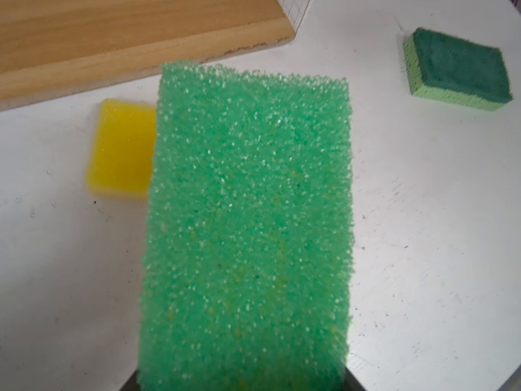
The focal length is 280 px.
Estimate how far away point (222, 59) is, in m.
0.264
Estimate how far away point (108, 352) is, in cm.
18.6
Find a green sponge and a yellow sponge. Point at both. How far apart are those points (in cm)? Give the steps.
Green sponge: at (245, 299), depth: about 8.0 cm
Yellow sponge: at (121, 158), depth: about 20.3 cm
Difference across the image: about 10.7 cm
Depth difference = 20.3 - 8.0 = 12.3 cm
Straight-line distance = sqrt(difference across the image^2 + depth difference^2) = sqrt(10.7^2 + 12.3^2) = 16.3 cm
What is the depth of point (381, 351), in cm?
22.6
